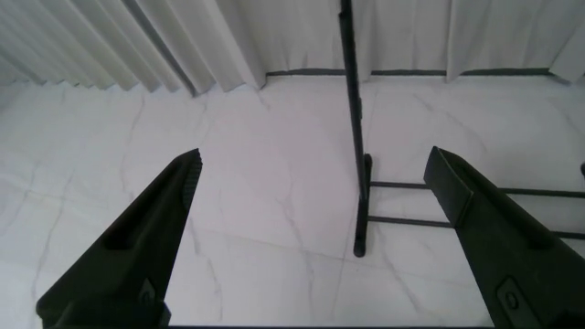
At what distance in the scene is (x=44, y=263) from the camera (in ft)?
4.300

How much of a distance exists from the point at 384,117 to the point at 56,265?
5.189 feet

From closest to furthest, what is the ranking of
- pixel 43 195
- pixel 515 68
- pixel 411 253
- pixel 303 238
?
pixel 411 253
pixel 303 238
pixel 515 68
pixel 43 195

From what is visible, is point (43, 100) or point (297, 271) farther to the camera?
point (43, 100)

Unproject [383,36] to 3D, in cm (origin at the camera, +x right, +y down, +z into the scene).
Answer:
(41.2, -57.8, 130.1)

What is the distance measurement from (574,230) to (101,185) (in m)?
1.910

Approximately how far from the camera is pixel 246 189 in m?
1.269

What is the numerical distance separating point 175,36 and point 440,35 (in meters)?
1.188

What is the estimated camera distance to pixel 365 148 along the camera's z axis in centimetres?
123.5

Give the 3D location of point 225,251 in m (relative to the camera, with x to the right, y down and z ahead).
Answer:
(-0.247, 0.324, 1.132)

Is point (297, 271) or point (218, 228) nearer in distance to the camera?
point (297, 271)

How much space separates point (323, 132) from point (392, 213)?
48.2cm

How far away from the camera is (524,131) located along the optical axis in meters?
1.106

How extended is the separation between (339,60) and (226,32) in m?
0.547

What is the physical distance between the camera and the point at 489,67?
4.088ft

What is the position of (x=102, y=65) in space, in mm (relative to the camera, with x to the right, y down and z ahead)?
(-1091, -593, 1709)

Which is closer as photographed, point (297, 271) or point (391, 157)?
point (297, 271)

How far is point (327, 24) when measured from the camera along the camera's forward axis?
1.319m

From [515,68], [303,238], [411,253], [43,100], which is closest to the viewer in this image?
[411,253]

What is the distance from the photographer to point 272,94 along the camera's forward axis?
5.114 ft

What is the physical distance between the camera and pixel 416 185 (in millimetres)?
1085

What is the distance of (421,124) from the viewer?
4.056 feet

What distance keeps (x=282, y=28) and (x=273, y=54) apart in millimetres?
158
